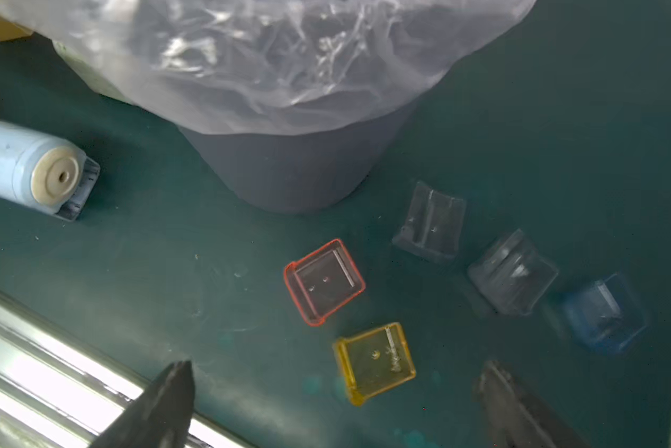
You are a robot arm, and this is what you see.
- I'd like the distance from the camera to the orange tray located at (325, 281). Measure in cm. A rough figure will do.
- 35 centimetres
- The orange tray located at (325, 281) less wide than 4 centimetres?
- no
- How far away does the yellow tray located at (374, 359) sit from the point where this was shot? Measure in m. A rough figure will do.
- 0.33 metres
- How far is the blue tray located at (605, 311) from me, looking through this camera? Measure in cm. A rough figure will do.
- 37 centimetres
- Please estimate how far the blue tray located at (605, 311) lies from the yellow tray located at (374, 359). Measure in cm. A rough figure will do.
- 25 centimetres
